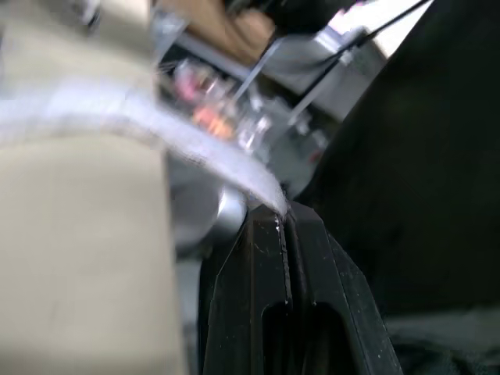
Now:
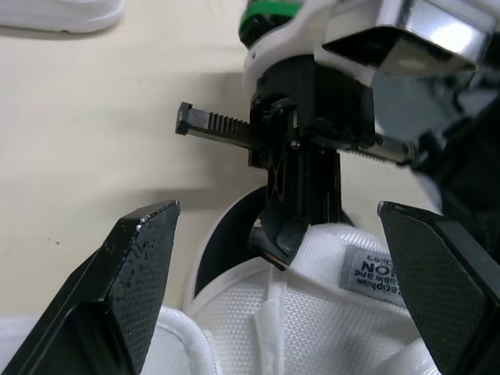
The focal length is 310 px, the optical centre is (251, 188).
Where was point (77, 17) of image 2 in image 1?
out of view
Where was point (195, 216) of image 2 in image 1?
out of view
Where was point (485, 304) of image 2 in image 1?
on the gripper
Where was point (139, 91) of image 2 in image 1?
out of view
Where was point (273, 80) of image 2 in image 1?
out of view
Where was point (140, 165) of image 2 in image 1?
out of view
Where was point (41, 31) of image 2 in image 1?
out of view
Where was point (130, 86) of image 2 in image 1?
out of view
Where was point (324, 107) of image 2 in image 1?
out of view
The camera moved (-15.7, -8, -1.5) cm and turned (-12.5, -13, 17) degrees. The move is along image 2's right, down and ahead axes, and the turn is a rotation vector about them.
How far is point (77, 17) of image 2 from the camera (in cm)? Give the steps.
In image 1: out of view, so can't triangulate
Depth ≈ 21.2 cm
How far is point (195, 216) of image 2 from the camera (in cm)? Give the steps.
In image 1: out of view, so can't triangulate
Depth ≈ 16.4 cm
